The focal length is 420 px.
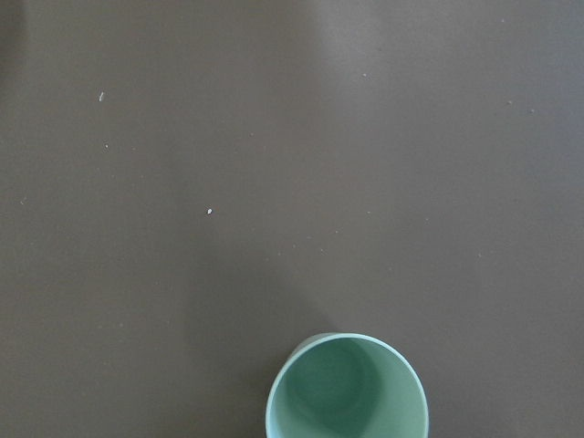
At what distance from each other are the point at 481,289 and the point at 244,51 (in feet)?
0.79

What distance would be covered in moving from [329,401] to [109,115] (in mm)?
249

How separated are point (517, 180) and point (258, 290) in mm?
200

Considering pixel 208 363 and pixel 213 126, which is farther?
pixel 213 126

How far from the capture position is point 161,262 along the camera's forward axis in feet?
0.95

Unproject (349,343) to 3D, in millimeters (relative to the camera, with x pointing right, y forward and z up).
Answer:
(38, 279, -80)

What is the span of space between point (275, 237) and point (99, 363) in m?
0.14

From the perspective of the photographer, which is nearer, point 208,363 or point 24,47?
point 208,363

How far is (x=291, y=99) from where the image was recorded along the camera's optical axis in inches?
12.10

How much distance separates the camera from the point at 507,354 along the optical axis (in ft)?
0.94

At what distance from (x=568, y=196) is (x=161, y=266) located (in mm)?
291

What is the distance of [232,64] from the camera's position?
1.017 ft

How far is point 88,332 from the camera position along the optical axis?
28.1cm

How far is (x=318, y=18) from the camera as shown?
1.040ft

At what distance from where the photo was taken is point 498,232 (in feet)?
0.98

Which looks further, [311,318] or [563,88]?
[563,88]

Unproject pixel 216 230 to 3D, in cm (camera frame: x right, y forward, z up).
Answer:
(-5.2, 29.3, -0.6)

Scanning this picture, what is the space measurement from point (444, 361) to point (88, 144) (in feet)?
0.94

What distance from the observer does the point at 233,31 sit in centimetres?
31.4

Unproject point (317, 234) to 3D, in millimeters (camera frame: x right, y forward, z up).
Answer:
(17, 294, -9)

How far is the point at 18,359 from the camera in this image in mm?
277
